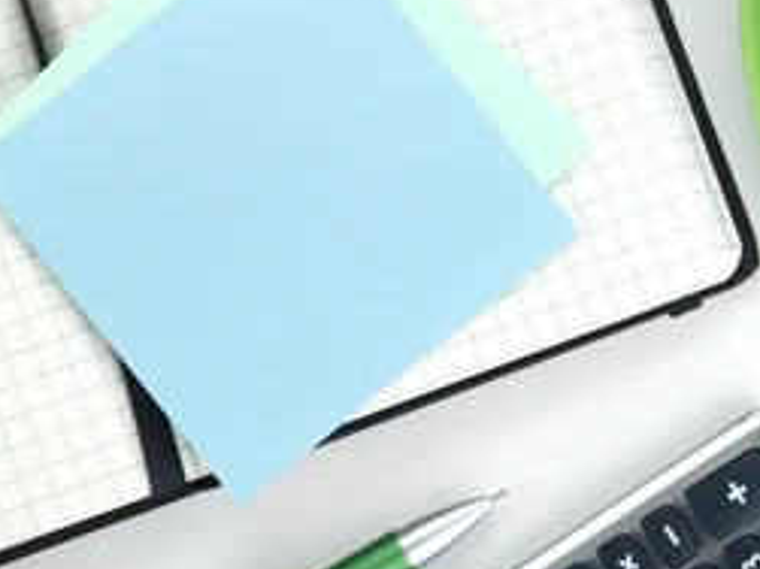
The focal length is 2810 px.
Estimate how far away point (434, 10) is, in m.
0.483
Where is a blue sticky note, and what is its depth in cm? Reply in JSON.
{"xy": [274, 201], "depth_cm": 48.4}
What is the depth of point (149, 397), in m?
0.490
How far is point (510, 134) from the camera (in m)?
0.483
